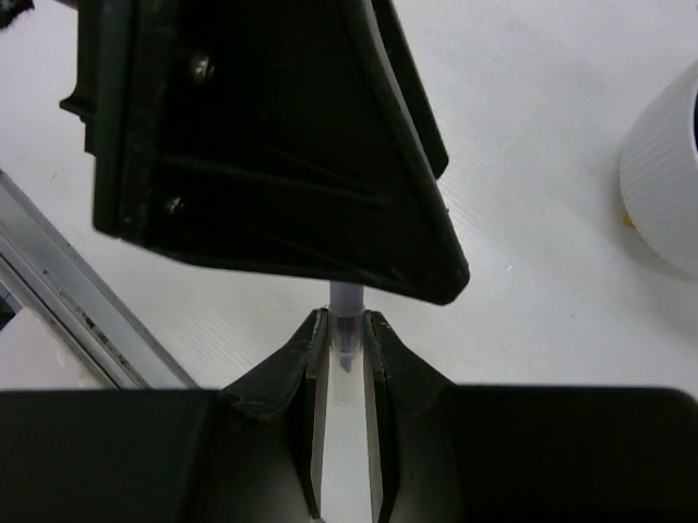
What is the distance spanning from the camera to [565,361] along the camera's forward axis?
28.8 centimetres

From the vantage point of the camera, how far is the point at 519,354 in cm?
29.2

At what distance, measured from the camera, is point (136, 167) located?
3.07 inches

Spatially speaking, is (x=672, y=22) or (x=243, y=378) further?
(x=672, y=22)

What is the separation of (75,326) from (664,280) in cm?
43.3

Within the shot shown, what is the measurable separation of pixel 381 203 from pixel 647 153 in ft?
0.745

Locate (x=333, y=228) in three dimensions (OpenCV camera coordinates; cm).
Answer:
(-0.3, -0.8, 10.3)

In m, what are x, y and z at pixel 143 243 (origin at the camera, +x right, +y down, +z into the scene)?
(-0.041, -0.003, 0.087)

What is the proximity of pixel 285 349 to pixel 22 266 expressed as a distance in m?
0.345

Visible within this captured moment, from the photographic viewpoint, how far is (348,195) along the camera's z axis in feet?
0.319

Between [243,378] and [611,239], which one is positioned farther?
[611,239]

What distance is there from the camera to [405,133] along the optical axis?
0.293ft

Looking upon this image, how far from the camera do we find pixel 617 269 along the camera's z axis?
0.292m

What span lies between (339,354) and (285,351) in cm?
4.8

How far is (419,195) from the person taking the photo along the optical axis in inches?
3.85

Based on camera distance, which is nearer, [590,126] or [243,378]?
[243,378]

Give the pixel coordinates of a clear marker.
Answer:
(346, 302)

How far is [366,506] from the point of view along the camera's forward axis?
11.41 inches
